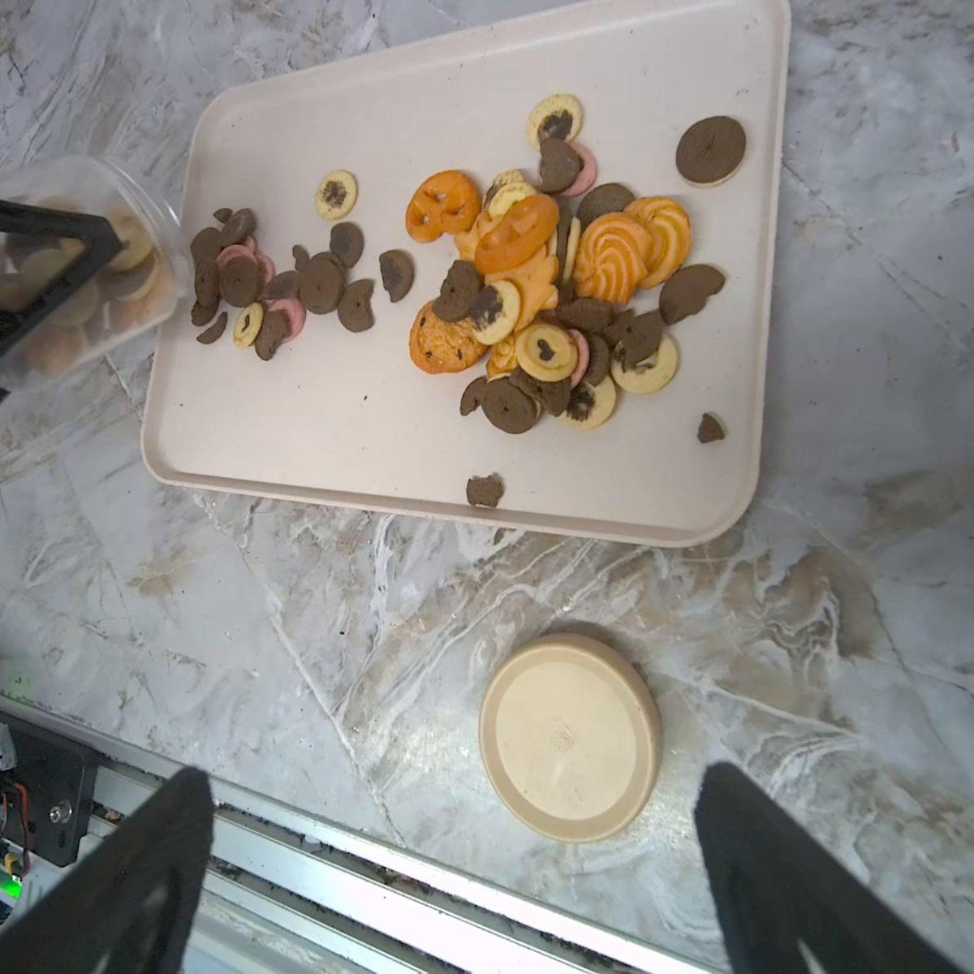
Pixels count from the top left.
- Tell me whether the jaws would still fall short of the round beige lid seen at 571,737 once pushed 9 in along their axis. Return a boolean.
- False
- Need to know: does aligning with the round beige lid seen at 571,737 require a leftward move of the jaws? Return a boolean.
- False
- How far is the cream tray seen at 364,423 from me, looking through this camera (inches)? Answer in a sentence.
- Seen from the camera, the cream tray seen at 364,423 lies at a depth of 12.8 in.
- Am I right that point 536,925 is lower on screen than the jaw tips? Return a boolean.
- True.
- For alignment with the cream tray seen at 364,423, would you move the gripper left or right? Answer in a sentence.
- From the hand's current position, the cream tray seen at 364,423 is to the left.
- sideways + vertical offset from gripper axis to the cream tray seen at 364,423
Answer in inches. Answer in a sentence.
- Aligning the claw with the cream tray seen at 364,423 in the gripper frame takes 2.3 in left and 1.1 in down.
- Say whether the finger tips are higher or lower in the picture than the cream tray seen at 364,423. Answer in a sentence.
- The finger tips are lower in the picture.
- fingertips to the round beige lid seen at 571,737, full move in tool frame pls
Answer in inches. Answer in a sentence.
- Measured from the fingertips in the end effector's frame, the round beige lid seen at 571,737 lies 2.0 in right, 4.7 in down and 4.4 in forward.
